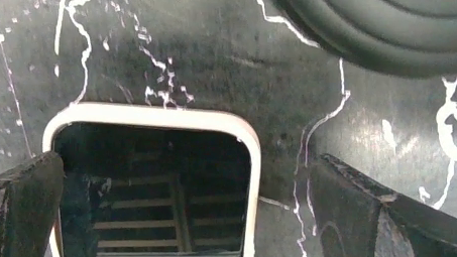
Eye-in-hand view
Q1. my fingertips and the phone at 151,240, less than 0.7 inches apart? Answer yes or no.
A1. No

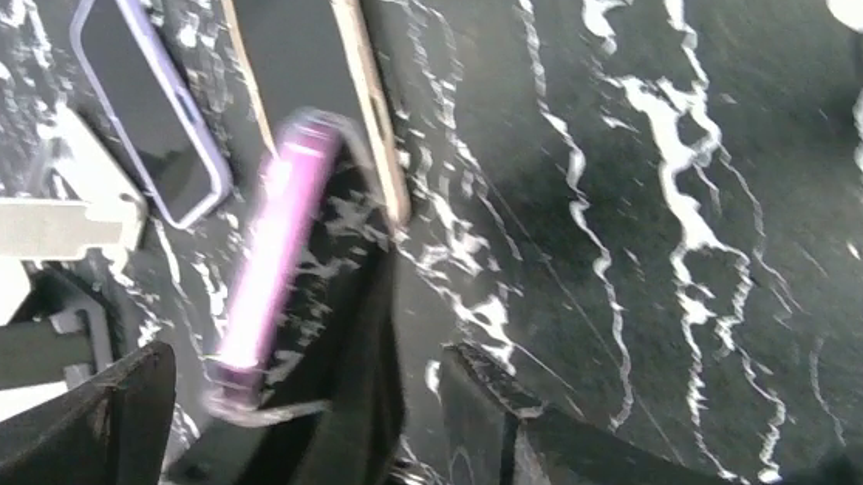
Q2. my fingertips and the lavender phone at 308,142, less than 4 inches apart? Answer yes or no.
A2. Yes

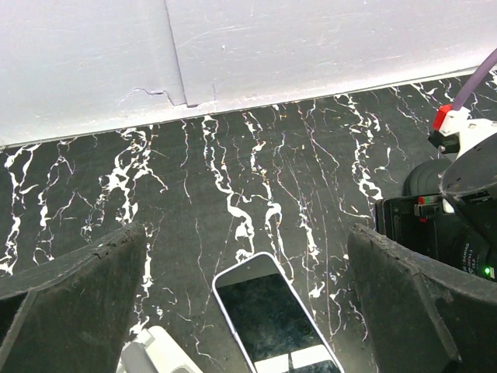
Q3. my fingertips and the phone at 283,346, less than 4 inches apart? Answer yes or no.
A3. No

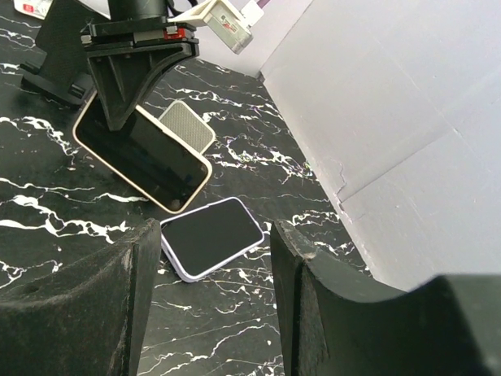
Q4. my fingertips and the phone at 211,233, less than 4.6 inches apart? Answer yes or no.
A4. No

